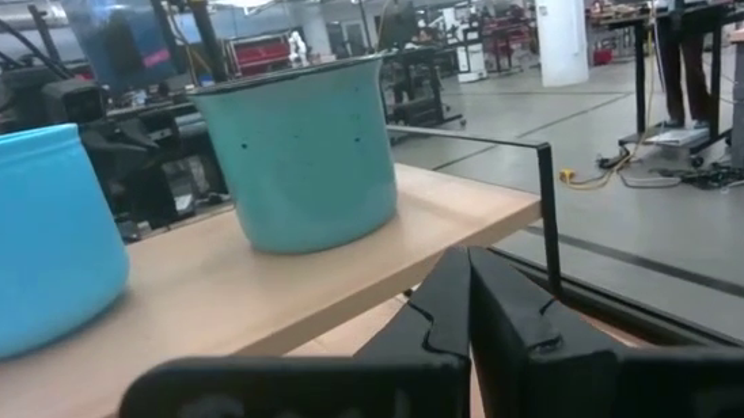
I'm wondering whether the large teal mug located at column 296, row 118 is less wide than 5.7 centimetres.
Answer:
no
